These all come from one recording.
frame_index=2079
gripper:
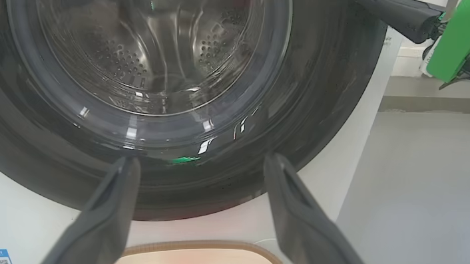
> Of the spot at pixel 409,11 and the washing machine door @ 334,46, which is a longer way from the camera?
The washing machine door @ 334,46.
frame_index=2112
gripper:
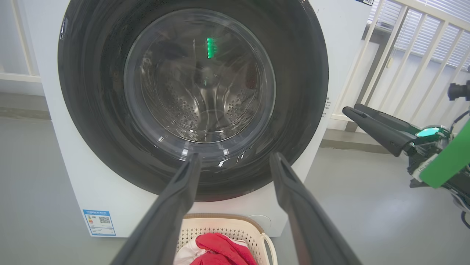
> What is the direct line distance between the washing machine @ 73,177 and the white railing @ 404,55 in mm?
2156 millimeters.
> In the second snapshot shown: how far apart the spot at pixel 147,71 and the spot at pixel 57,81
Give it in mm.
165 millimeters.
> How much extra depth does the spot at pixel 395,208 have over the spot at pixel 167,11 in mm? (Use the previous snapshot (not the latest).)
507 millimeters.
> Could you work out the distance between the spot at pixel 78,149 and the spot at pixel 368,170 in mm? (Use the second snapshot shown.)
1517 millimeters.
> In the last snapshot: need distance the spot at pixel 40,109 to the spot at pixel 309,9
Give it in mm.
1576 millimeters.
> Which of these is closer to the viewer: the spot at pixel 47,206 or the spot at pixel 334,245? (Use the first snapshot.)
The spot at pixel 334,245.
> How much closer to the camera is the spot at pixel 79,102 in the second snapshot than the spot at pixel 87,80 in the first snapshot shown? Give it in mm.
96 millimeters.
